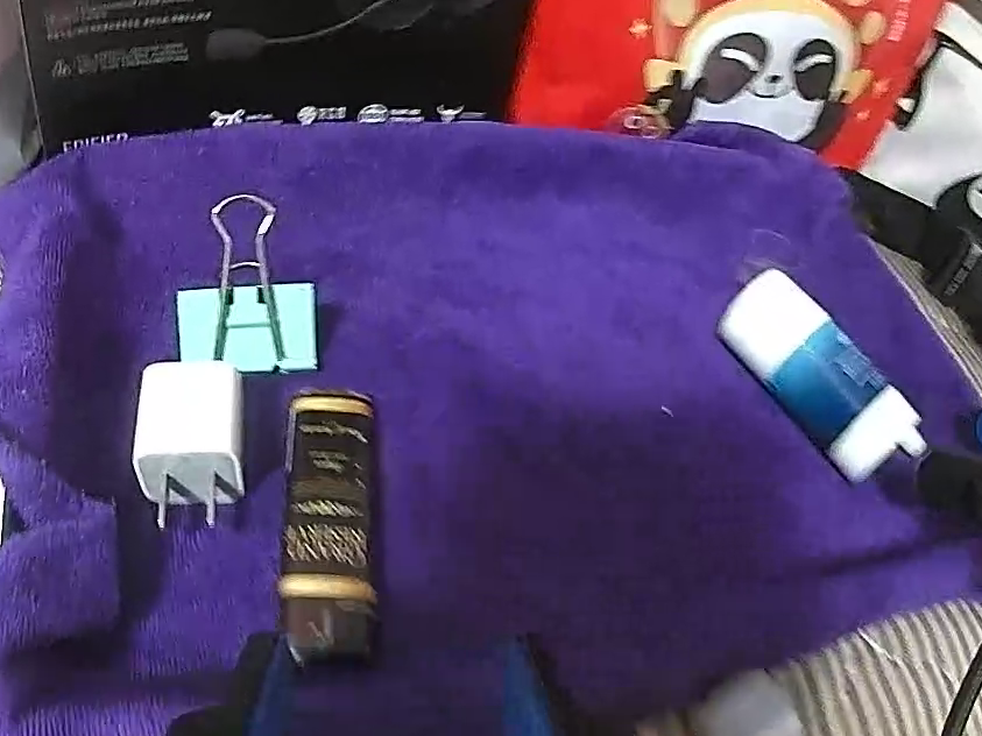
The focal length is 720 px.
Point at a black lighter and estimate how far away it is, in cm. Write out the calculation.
Position in the image: (329, 595)
Opposite edges: (283, 527), (372, 526)
Size in pixels = √((372 - 283)² + (527 - 526)²) = 89 px
True size ≈ 2.2 cm
Distance = focal length · true size / size in pixels = 720 · 2.2 / 89 = 17.8 cm
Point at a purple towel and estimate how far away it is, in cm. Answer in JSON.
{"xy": [587, 479], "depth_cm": 20.8}
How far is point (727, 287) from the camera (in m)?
0.27
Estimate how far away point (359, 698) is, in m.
0.16
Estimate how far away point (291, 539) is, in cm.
17.5
